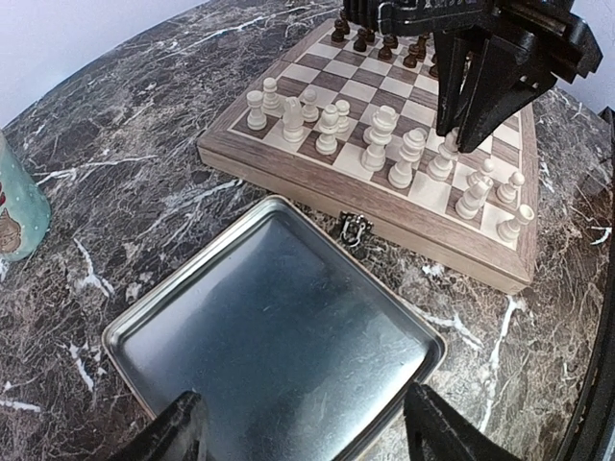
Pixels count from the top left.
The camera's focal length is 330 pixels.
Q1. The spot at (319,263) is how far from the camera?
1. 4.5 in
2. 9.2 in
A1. 2

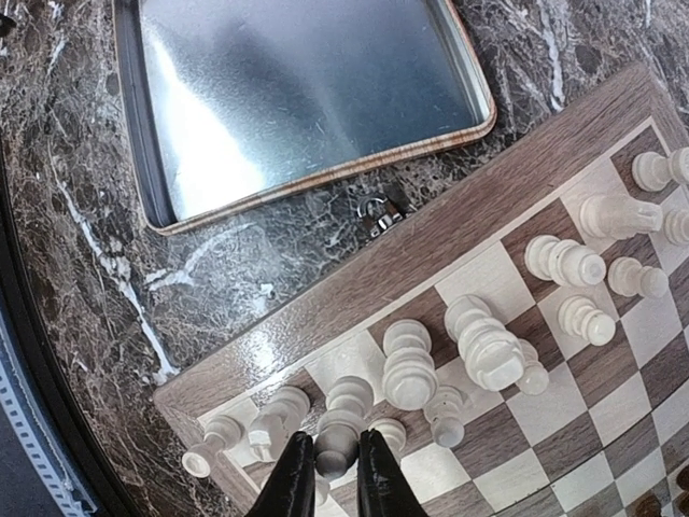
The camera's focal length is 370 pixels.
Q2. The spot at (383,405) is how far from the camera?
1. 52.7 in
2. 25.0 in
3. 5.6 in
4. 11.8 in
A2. 3

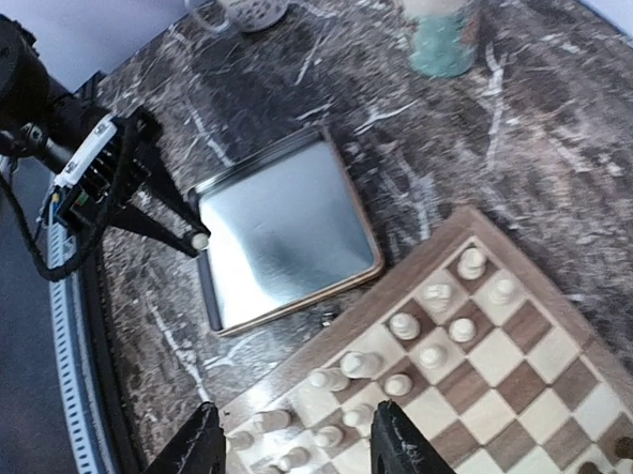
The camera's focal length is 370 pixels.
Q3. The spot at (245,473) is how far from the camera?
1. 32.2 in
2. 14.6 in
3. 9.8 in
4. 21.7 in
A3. 3

